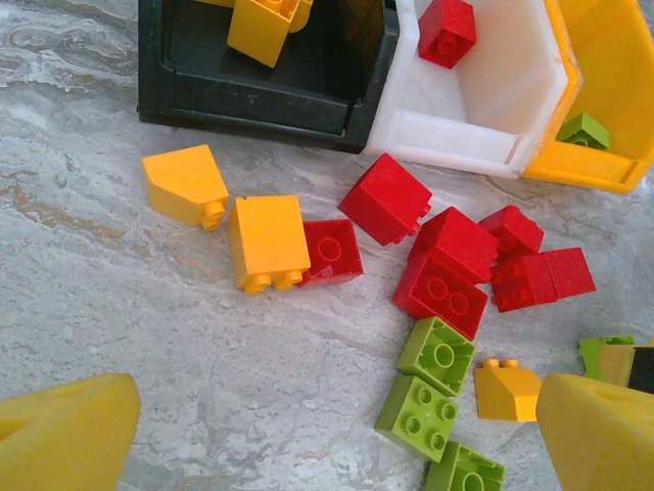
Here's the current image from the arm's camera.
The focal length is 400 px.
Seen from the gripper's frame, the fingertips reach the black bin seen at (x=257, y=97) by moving 1.6 in to the left, 2.1 in up and 5.8 in forward.
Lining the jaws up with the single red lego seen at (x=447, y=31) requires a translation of 3.2 in to the right and 3.5 in up.
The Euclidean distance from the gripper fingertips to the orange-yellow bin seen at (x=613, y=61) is 15.2 in.
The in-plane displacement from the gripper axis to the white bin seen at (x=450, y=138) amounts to 2.7 in to the right and 1.0 in up.
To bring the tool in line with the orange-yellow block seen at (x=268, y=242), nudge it left.
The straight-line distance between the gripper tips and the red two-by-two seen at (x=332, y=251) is 4.9 in.
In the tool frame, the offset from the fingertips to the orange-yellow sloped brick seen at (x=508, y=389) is 3.7 in to the right, 3.7 in down and 3.8 in forward.
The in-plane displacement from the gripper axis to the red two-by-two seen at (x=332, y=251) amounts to 0.1 in to the left and 0.9 in down.
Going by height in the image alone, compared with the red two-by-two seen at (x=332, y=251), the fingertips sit lower.
